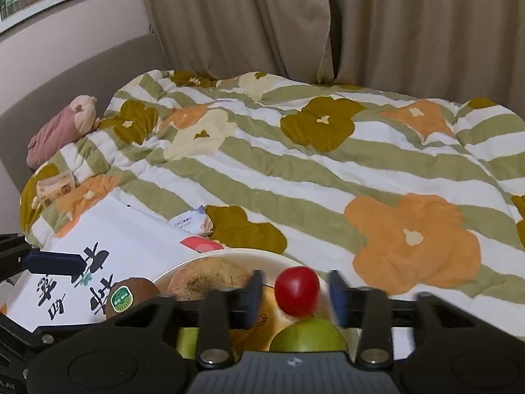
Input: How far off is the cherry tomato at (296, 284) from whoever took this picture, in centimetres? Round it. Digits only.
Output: 14
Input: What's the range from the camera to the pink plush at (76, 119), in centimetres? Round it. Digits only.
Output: 79
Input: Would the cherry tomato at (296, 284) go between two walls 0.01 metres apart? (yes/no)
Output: no
